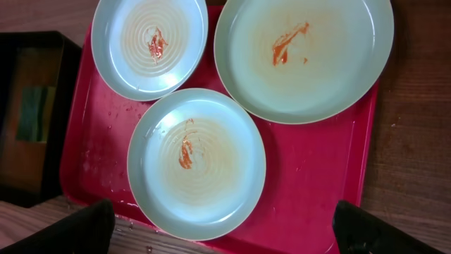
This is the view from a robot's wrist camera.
(1) Suppose the lens faces north horizontally: is the tray at x=317, y=152 more to the east or west of the image centre?
Solution: east
(2) Poking the top plate at x=149, y=34 so it moves toward the image's vertical centre line: right or left side?
Solution: left
